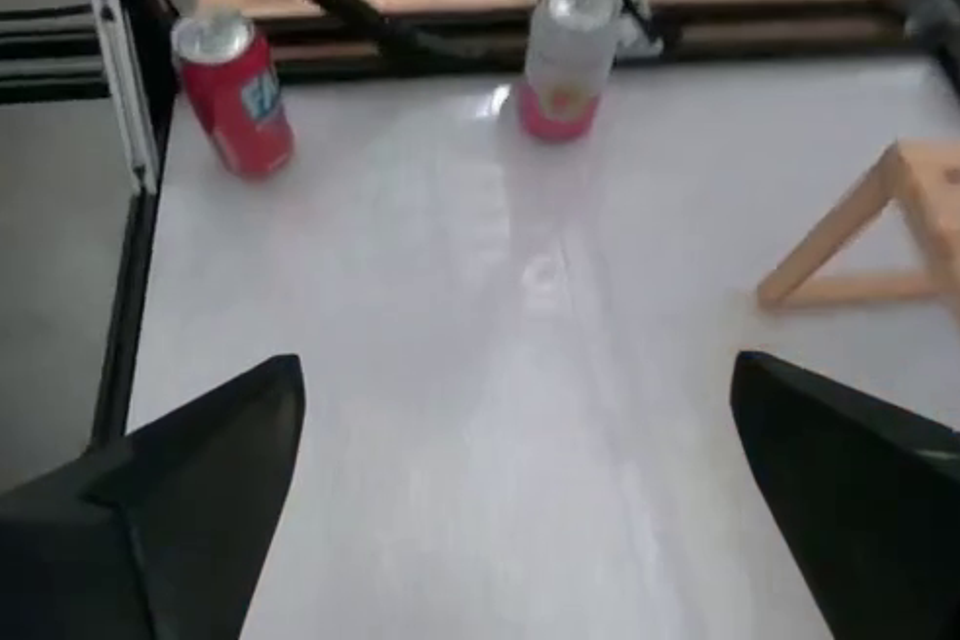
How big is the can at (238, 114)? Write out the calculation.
Actual size ≈ 12.3 cm
Edges: (211, 13), (256, 177)
Size in pixels = √((256 − 211)² + (177 − 13)²) = 170 px
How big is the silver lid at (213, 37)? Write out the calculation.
Actual size ≈ 5.2 cm
Edges: (172, 37), (252, 37)
Size in pixels = 252 − 172 = 80 px
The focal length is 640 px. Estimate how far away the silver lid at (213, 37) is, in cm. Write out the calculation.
Distance = focal length × actual size ÷ size in pixels = 640 × 5.2 ÷ 80 = 41.6 cm
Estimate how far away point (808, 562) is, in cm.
8.8
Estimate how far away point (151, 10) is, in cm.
48.8
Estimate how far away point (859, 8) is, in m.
0.61
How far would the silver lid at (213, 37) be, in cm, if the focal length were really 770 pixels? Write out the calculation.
Distance = focal length × actual size ÷ size in pixels = 770 × 5.2 ÷ 80 = 50.0 cm
